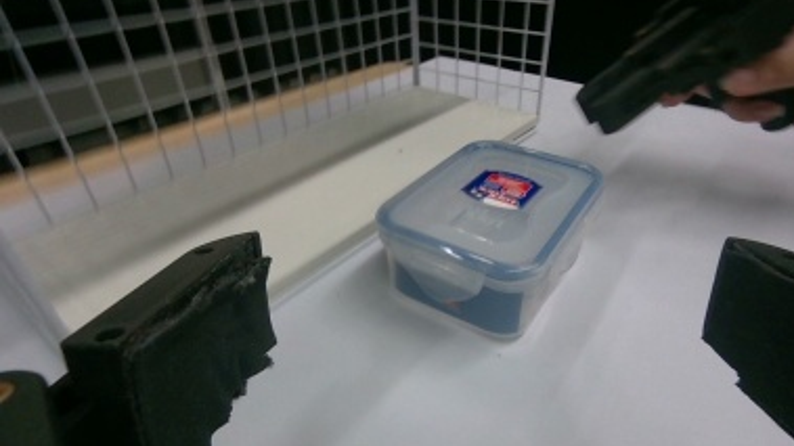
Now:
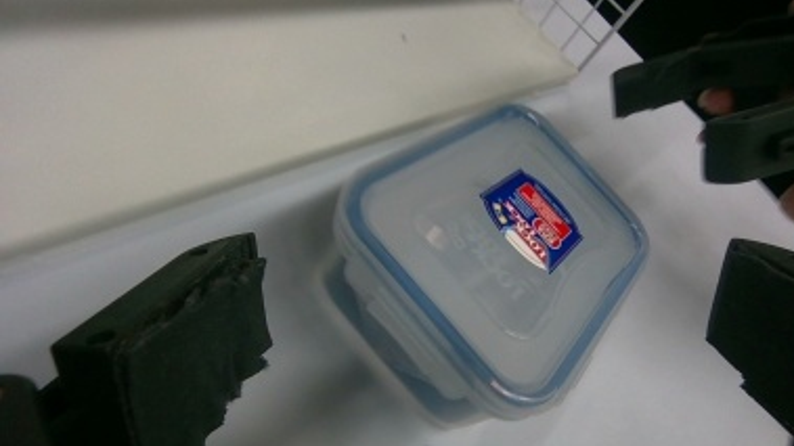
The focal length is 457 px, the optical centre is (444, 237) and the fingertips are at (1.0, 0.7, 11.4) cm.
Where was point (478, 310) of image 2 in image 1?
[476, 238]
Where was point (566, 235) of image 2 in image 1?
[529, 188]
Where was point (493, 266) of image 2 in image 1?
[479, 217]
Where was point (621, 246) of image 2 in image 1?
[578, 181]
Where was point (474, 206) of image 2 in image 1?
[458, 195]
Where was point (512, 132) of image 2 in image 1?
[476, 156]
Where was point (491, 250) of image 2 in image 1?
[476, 210]
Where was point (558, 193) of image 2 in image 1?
[518, 172]
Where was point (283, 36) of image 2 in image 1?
[327, 181]
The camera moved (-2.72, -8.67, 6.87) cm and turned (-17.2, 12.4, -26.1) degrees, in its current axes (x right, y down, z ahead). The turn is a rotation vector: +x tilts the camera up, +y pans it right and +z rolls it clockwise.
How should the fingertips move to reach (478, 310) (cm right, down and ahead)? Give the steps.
Same point in image 1: (476, 238)
Lens distortion: small
Without the rotation = (476, 238) rotated by (17.2, -12.4, 26.1) degrees = (407, 92)
Disparity in y = 92 - 310 = -218 px
Pixels from centre = 92 - 237 = -145 px
Depth = (focal length · move down - pixels from centre · move ahead) / disparity = (457 · (-8.67) - (-145) · 6.87) / (-218) = (-3962.19 - (-996.15)) / (-218) = -2966.04 / (-218) = 13.6 cm
Right of the camera = (x - centre x) · depth / focal length = (478 - 444) · 13.6 / 457 = 1.0 cm
Down from the camera = (y - centre y) · depth / focal length = (310 - 237) · 13.6 / 457 = 2.2 cm
From the fingertips = (right, down, depth) - fingertips = (1.0, 2.2, 13.6) - (1.0, 0.7, 11.4) = (0.0, 1.5, 2.2) cm
Between the fingers? no
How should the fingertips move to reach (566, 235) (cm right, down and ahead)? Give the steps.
Same point in image 1: (529, 188)
Lens distortion: small
Without the rotation = (529, 188) rotated by (17.2, -12.4, 26.1) degrees = (480, 71)
Disparity in y = 71 - 235 = -164 px
Pixels from centre = 71 - 237 = -166 px
Depth = (focal length · move down - pixels from centre · move ahead) / disparity = (457 · (-8.67) - (-166) · 6.87) / (-164) = (-3962.19 - (-1140.42)) / (-164) = -2821.77 / (-164) = 17.2 cm
Right of the camera = (x - centre x) · depth / focal length = (566 - 444) · 17.2 / 457 = 4.6 cm
Down from the camera = (y - centre y) · depth / focal length = (235 - 237) · 17.2 / 457 = -0.1 cm
From the fingertips = (right, down, depth) - fingertips = (4.6, -0.1, 17.2) - (1.0, 0.7, 11.4) = (3.6, -0.8, 5.8) cm
Between the fingers? no
